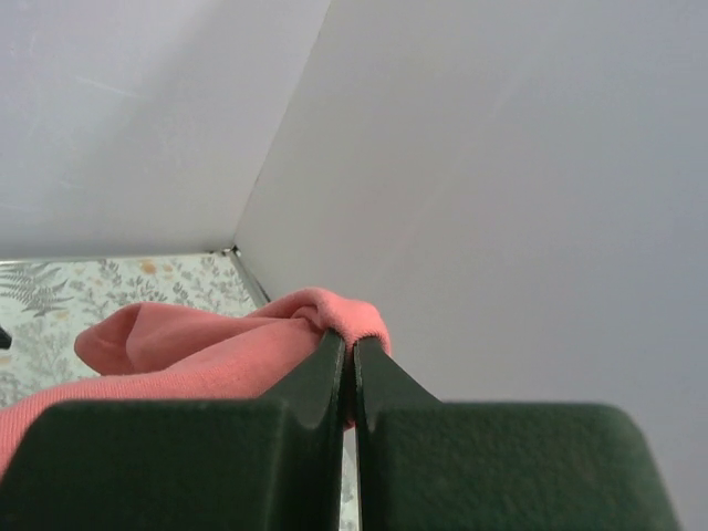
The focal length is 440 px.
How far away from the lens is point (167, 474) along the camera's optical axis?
0.030 metres

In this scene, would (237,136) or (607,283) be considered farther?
(237,136)

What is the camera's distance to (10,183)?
2.235ft

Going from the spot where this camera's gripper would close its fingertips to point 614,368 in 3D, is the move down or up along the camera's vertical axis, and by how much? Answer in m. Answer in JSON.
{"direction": "down", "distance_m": 0.094}

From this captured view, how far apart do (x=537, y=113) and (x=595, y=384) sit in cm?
33.7

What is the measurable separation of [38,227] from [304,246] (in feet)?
1.559

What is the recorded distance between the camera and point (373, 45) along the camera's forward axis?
0.706 meters

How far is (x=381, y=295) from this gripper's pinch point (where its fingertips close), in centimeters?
60.1

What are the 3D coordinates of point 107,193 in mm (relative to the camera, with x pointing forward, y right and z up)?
(786, -449, 141)

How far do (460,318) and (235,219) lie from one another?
608 millimetres

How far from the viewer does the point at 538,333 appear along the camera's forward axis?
0.556 m

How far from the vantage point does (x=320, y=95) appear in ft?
2.628

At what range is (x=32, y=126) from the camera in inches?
25.23

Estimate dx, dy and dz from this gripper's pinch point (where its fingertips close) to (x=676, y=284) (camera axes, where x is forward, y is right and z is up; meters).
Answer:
(0.300, 0.338, 0.004)

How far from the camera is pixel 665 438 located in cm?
46.3

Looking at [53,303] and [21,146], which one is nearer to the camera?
[21,146]

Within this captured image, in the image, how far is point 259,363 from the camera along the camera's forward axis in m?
0.126

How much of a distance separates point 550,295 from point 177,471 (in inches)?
22.61

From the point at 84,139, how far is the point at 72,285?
25.5 cm

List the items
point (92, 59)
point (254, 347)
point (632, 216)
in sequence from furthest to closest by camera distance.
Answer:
1. point (92, 59)
2. point (632, 216)
3. point (254, 347)

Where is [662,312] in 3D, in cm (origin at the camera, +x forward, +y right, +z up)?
(45.9, 32.9, -4.5)

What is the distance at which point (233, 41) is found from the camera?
710 millimetres

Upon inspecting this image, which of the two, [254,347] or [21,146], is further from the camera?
[21,146]

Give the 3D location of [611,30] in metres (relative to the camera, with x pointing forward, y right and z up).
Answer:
(0.477, 0.285, 0.267)

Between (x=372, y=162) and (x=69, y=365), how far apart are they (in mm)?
576

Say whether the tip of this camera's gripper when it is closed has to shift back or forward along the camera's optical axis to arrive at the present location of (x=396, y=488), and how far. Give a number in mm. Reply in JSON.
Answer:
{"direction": "back", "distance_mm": 118}

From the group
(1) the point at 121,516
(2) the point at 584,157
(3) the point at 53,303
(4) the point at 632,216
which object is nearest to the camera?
(1) the point at 121,516
